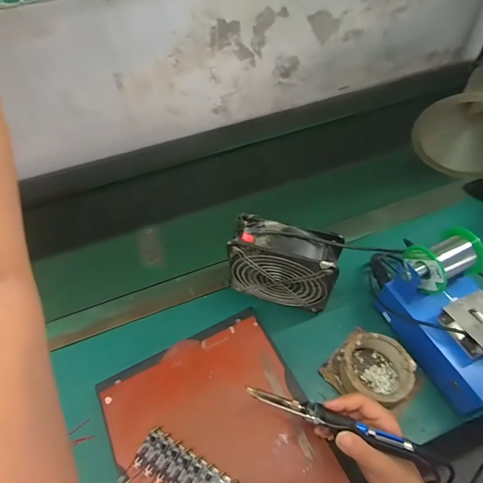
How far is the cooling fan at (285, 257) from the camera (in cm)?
50.0
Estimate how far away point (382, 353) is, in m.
0.442
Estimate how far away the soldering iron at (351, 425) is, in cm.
37.4
